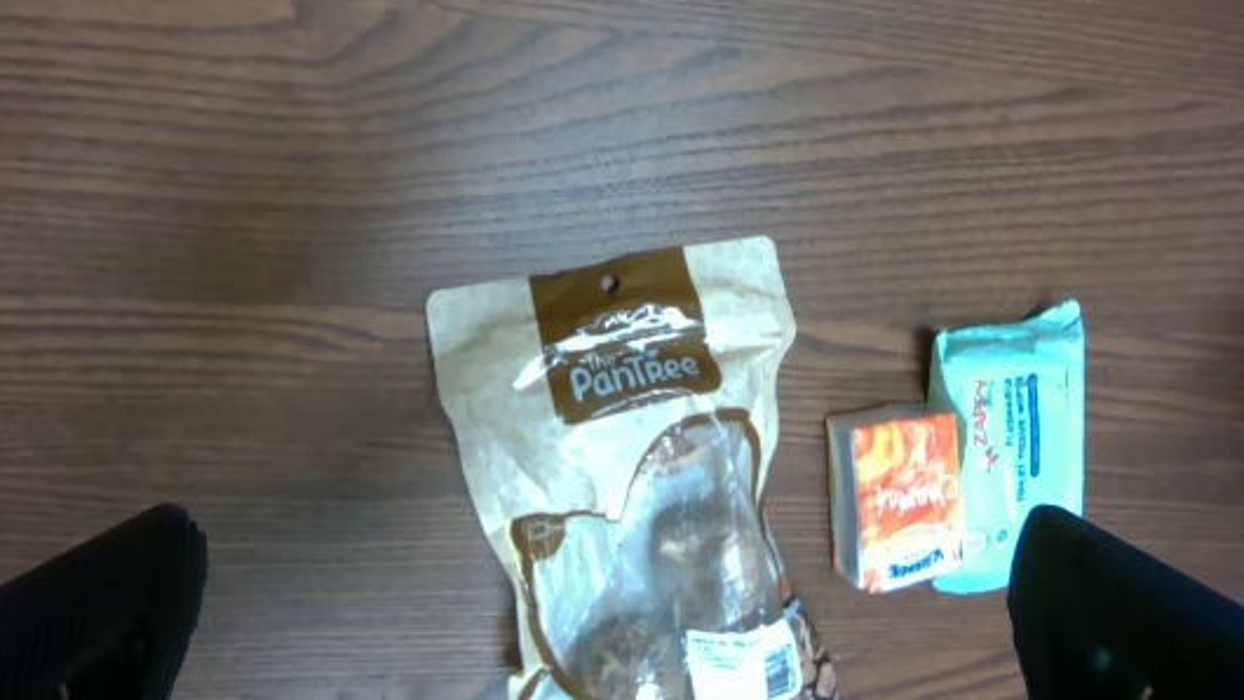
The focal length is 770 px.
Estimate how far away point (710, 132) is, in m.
0.335
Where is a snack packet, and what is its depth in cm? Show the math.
Position in the image: (604, 360)
Edges: (476, 511), (766, 469)
Apparent size = √((766 - 476)² + (511 - 469)²) = 293 px
Real size ≈ 12.7 cm
Distance from the camera = focal length × real size / apparent size = 770 × 12.7 / 293 = 33.4 cm
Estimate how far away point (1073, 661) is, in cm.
7.7
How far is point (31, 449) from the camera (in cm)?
28.9
